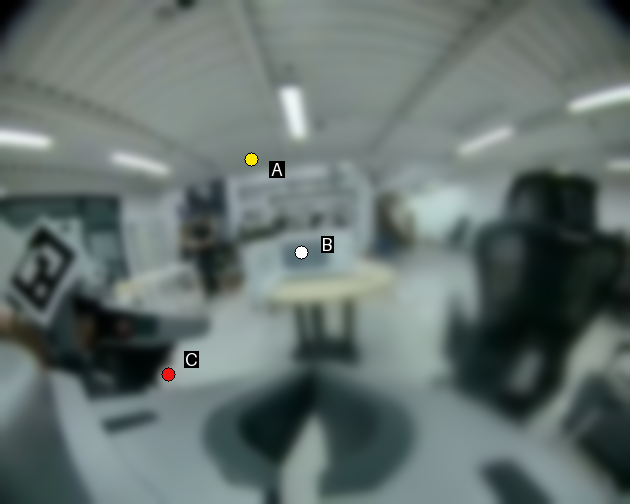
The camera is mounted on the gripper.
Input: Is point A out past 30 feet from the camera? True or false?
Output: False.
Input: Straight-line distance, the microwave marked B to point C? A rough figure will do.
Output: Approximately 5 feet.
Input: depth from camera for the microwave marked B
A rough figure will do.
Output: Approximately 3 feet.
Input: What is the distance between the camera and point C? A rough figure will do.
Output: Approximately 4 feet.
